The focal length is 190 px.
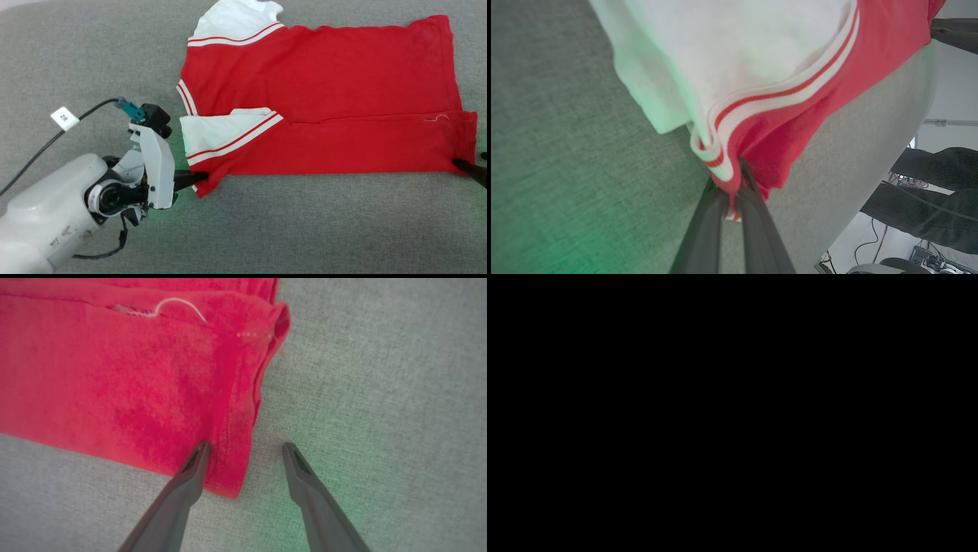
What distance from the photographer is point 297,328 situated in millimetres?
94

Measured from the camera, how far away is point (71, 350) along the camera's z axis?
3.82 inches

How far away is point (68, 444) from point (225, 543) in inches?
4.17

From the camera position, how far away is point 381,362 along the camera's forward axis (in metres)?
0.094

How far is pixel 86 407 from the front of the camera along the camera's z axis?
10.0 cm

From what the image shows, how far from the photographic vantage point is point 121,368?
96mm

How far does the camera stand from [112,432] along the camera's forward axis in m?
0.101

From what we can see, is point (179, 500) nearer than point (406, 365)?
Yes

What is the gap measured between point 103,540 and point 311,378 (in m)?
0.158

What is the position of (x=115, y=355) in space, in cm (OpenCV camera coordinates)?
(-6.6, -3.0, 9.6)

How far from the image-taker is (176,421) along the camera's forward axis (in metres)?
0.097

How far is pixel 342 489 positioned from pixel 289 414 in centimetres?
5.1

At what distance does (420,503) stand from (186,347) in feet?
0.498

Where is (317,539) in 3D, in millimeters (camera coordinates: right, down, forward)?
(26, 45, 65)

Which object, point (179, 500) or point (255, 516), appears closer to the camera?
point (179, 500)

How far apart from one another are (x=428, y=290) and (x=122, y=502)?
20.5cm

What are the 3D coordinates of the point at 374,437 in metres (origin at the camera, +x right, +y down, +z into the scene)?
(0.069, 0.012, 0.097)

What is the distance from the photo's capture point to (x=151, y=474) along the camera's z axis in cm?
10.5

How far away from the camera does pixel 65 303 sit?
94 mm

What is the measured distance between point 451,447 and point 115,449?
184mm

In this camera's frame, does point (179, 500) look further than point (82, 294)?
No
